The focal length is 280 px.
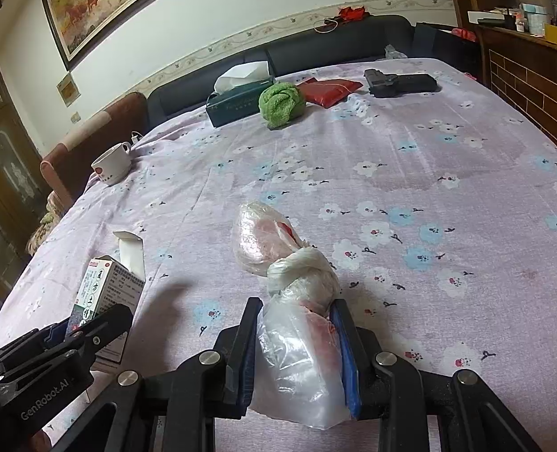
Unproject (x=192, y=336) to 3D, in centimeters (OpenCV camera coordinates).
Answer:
(-6.0, 7.5, 17.0)

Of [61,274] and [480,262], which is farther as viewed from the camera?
[61,274]

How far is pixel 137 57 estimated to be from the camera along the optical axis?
1654mm

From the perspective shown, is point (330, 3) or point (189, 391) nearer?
point (189, 391)

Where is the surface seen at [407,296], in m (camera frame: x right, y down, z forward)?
(0.074, 0.041, 0.141)

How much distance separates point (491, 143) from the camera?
21.4cm

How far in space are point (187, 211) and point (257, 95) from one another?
11.91 inches

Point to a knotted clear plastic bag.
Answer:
[286, 270]

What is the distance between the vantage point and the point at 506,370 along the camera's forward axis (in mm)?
85

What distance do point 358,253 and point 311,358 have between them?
0.108 metres

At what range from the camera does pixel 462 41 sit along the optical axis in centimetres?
79.6

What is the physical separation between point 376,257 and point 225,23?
6.250ft

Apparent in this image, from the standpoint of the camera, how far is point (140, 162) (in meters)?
0.530

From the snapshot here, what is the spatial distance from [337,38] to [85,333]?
5.189ft

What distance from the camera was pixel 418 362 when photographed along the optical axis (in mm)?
112

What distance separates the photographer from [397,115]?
1.027 feet

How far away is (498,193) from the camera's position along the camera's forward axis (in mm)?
167

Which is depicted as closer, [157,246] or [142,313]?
[142,313]
